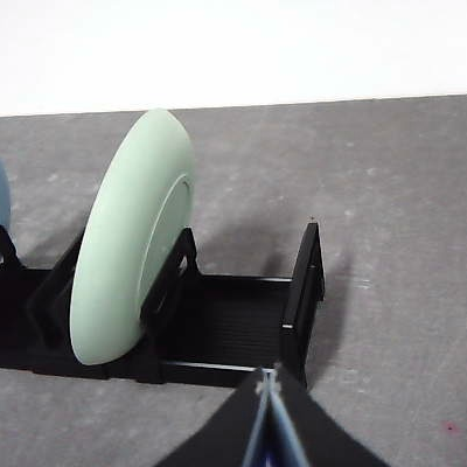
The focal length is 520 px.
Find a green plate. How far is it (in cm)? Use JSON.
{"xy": [131, 239], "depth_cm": 32.0}
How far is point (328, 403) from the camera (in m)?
0.388
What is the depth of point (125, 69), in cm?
79.8
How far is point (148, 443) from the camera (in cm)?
38.4
